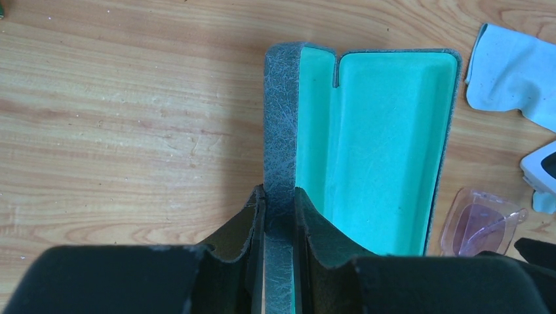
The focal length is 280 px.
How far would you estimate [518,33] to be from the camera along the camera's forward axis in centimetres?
21.7

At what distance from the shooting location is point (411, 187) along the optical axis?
17.4cm

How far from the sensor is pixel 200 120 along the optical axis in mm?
193

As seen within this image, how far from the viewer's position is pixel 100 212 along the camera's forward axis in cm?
19.6

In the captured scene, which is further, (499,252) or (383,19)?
(499,252)

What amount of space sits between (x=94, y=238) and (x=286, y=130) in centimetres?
17.3

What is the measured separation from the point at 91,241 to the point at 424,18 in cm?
28.8

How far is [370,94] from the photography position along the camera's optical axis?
0.549 feet

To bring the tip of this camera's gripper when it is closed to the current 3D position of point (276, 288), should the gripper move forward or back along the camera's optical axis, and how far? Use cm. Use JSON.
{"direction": "back", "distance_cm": 2.5}

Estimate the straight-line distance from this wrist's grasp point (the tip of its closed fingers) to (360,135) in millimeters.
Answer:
64

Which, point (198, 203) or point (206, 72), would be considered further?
point (198, 203)

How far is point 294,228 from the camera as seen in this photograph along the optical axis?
0.370 ft

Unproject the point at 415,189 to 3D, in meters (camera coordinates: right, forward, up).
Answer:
(0.081, 0.174, -0.018)

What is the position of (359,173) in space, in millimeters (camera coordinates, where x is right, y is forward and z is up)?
(49, 182, -9)

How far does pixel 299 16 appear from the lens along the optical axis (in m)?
0.189

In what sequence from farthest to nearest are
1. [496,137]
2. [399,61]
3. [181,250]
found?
[496,137], [399,61], [181,250]

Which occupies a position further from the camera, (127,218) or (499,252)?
(499,252)

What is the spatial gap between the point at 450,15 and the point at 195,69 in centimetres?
18.8

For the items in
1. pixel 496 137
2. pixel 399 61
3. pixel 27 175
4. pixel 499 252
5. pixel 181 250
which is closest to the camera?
pixel 181 250

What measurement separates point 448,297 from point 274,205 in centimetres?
9.6

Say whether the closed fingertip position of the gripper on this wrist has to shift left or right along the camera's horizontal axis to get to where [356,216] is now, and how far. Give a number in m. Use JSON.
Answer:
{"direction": "right", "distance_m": 0.051}

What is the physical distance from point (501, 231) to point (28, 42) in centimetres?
39.8

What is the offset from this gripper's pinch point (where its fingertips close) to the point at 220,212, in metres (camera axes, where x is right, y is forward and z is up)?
(-0.045, 0.063, -0.022)

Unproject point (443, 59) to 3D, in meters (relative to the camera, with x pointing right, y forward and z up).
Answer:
(0.086, 0.151, 0.054)

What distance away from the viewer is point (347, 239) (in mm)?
83

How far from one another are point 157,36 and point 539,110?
0.298 metres

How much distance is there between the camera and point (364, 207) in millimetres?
187
